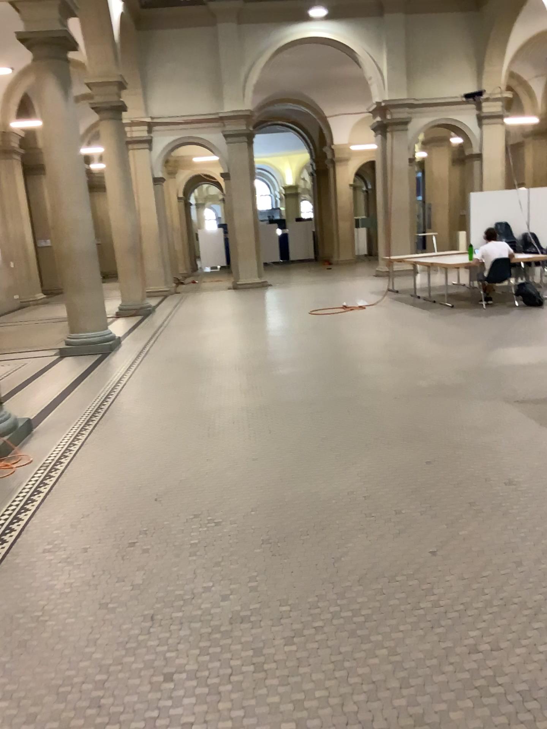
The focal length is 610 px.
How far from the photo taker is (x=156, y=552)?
2.90m

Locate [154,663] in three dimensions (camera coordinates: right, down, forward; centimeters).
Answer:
(-42, 109, 215)

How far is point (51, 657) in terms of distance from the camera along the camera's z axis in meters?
2.22

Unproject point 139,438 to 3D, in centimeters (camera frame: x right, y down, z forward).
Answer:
(-100, 62, 455)

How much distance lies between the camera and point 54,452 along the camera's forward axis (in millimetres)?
4391

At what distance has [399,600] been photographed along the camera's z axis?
94.2 inches

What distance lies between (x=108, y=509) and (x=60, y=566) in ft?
1.90

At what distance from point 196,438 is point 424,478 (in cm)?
173

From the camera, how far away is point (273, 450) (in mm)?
4121

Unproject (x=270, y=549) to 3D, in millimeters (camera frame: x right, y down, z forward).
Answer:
(-8, 910, 2854)

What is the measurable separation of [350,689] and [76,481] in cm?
242

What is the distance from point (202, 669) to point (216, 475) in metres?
1.70

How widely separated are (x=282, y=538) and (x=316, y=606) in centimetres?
57

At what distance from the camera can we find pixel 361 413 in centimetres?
475

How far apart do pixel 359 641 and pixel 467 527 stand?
3.20 feet

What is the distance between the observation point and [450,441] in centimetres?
404

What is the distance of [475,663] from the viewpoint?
6.66 ft

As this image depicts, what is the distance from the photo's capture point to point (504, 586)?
2428mm
